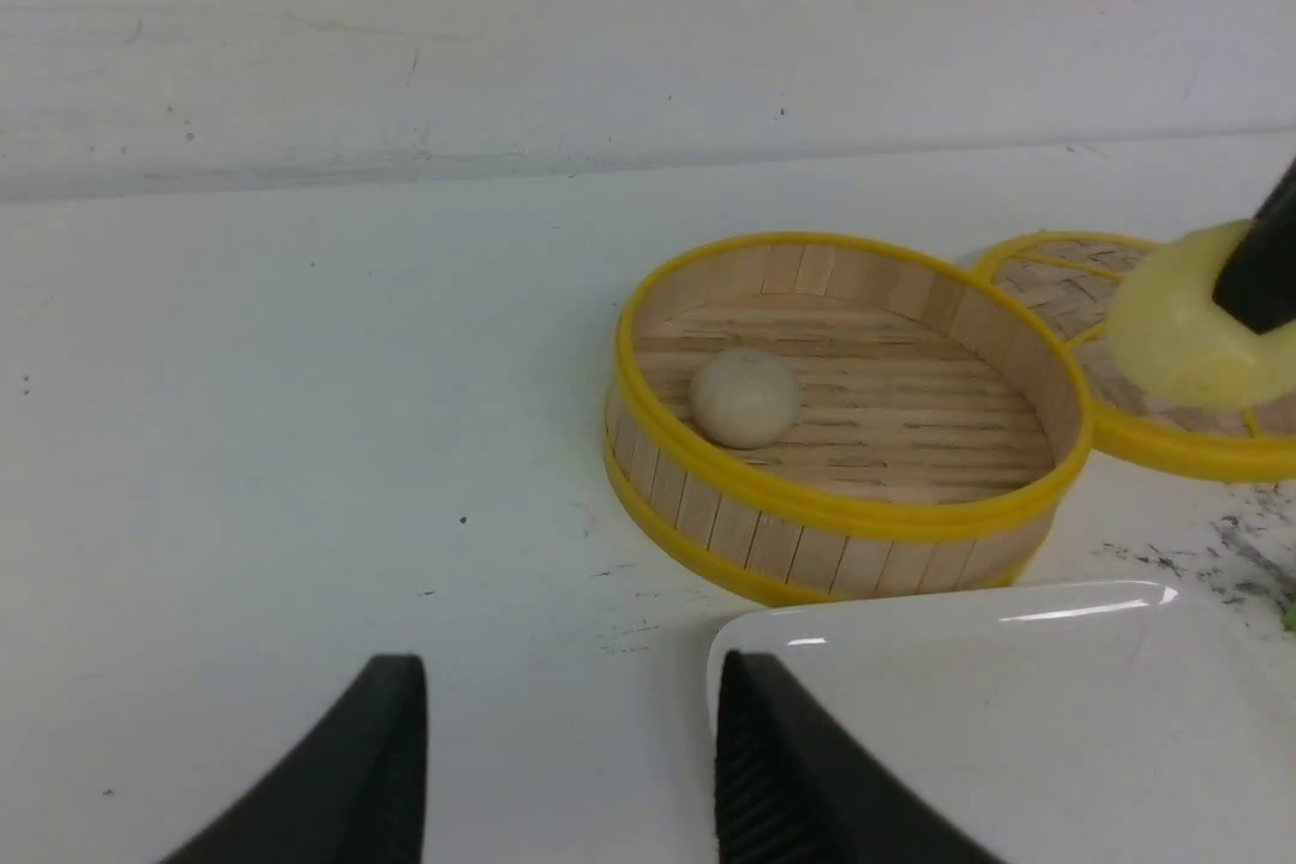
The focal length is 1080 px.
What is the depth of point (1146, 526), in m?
0.542
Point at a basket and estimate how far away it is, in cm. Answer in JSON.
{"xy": [919, 346], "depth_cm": 59.6}
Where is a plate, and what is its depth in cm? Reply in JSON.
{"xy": [1069, 709], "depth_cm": 44.8}
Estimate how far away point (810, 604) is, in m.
0.478
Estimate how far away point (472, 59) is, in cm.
71.7
